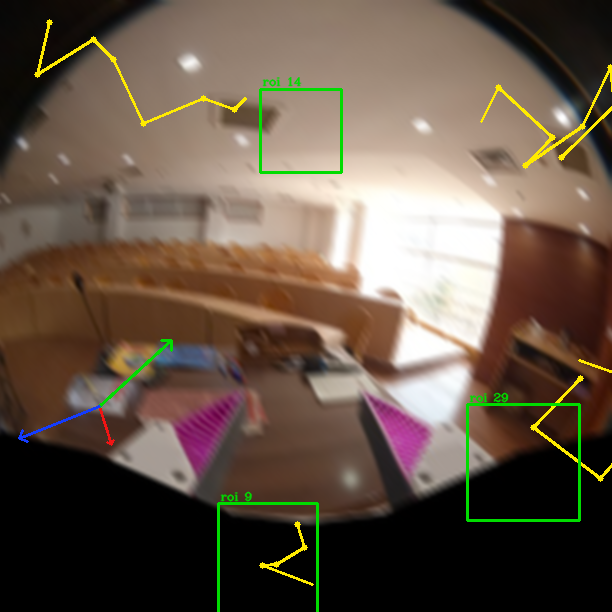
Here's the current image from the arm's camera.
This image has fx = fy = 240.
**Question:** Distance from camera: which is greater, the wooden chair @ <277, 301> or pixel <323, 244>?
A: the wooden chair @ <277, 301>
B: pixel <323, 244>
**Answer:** B

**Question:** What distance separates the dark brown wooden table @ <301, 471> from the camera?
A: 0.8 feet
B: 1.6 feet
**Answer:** B

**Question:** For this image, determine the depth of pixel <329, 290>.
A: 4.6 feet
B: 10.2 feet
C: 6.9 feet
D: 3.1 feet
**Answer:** B

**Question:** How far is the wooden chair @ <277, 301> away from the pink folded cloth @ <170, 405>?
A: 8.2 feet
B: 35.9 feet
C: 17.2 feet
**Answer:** A

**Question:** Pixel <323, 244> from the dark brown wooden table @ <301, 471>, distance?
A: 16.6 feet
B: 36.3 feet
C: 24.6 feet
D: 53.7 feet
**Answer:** C

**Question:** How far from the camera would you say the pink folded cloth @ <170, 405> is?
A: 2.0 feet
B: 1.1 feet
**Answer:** A

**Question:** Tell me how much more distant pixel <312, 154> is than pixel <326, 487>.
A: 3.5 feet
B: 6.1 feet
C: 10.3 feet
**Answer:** B

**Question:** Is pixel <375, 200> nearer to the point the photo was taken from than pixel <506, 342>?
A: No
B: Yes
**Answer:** A

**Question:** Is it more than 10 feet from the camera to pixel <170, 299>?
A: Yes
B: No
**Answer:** B

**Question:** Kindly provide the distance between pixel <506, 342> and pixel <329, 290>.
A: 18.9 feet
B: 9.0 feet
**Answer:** B

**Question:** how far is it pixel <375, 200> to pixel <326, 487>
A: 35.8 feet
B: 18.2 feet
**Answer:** B

